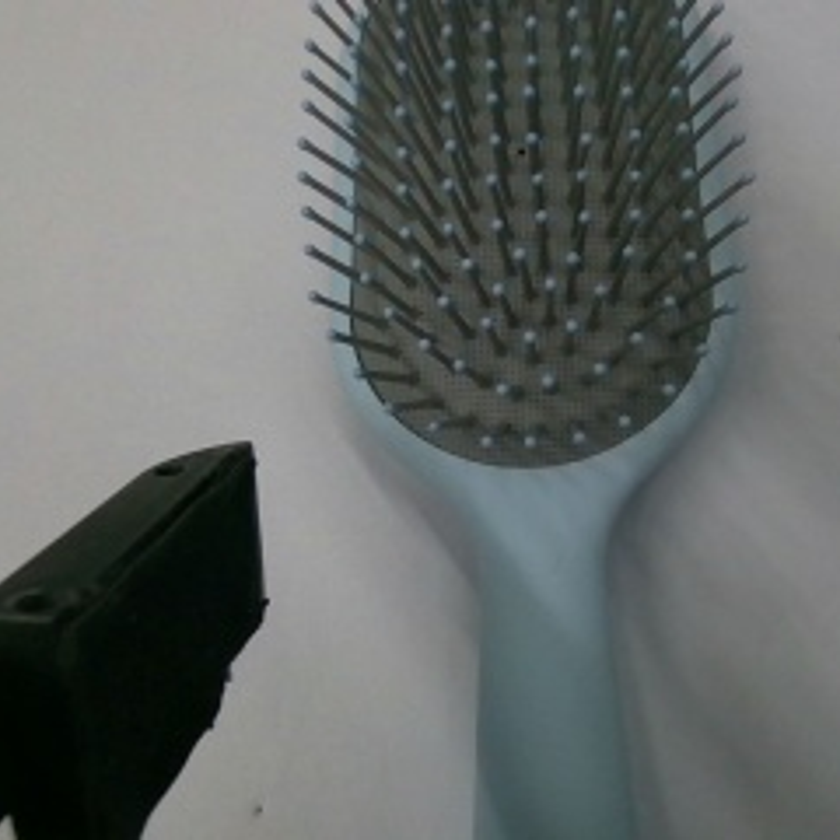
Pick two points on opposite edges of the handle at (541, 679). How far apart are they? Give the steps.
Physical size ~ 2.1 cm
Edge pixels: (481, 679), (614, 679)
Size in the image = 614 - 481 = 133 px
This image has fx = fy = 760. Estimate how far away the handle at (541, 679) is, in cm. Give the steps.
Depth = focal length * physical size / size in the image = 760 * 2.1 / 133 = 12.0 cm
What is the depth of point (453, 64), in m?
0.12
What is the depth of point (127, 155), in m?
0.17
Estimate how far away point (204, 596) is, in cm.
7.4
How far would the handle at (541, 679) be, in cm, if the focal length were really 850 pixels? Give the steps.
Depth = focal length * physical size / size in the image = 850 * 2.1 / 133 = 13.4 cm
